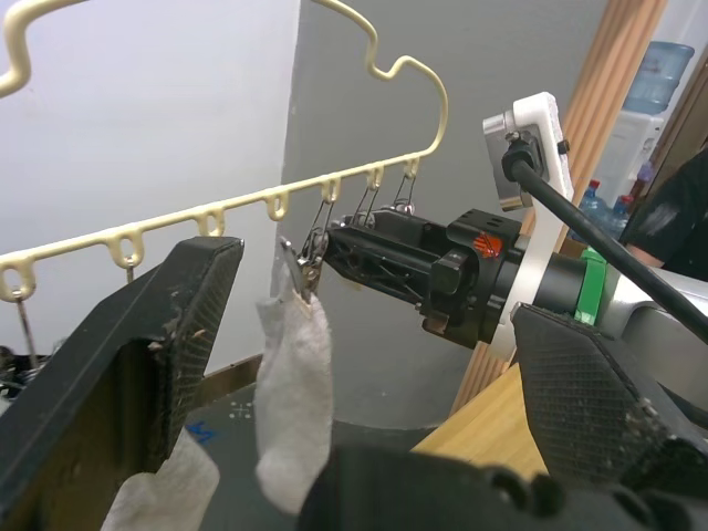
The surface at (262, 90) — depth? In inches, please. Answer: ~34.5 in
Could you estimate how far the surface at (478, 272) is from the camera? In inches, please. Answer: ~7.3 in
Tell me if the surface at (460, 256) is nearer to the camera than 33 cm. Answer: Yes
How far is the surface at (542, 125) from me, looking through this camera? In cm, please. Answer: ~16.4 cm
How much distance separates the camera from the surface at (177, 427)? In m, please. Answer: ~0.072 m
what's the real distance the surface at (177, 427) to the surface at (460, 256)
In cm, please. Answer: ~13.8 cm
